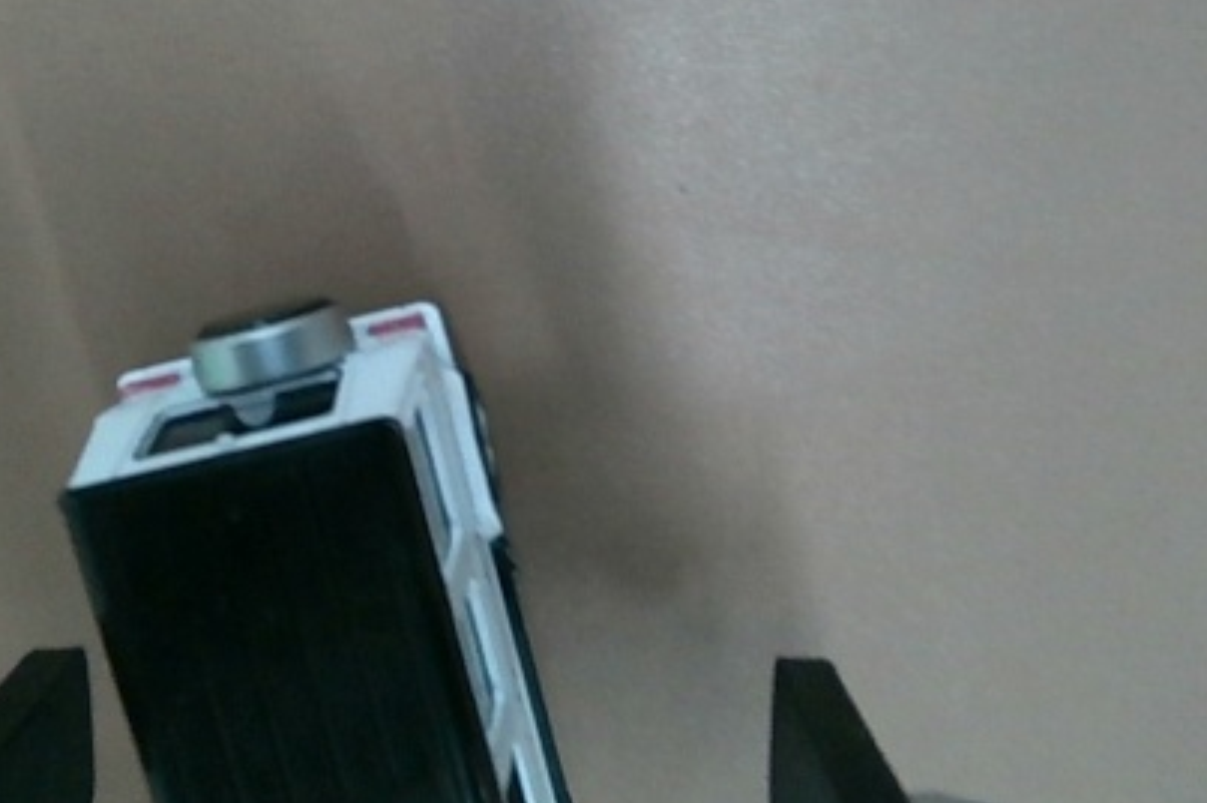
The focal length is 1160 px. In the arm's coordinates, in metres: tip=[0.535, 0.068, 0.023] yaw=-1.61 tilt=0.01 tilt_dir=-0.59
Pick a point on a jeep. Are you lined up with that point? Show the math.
Jeep: at (333, 696)
Going straight down, the gripper lands at: (443, 687)
Offset right in the picture ~ -0.012 m
Offset up in the picture ~ 0.014 m
Picture right, in the arm's axes = (cos(yaw), sin(yaw)) = (cos(-1.61), sin(-1.61)) = (-0.039, -0.999)
Picture up, in the arm's axes = (-sin(yaw), cos(yaw)) = (0.999, -0.039)
Move = offset right * picture right + offset up * picture up = -0.012 * (-0.039, -0.999) + 0.014 * (0.999, -0.039) = (0.014, 0.011) m
Goal = tip + move = (0.535, 0.068) + (0.014, 0.011) = (0.549, 0.079) m
Distance to move = sqrt(0.014**2 + 0.011**2) = 0.018 m
Lined up (within 0.02 m)? 0.018 < 0.02, so yes
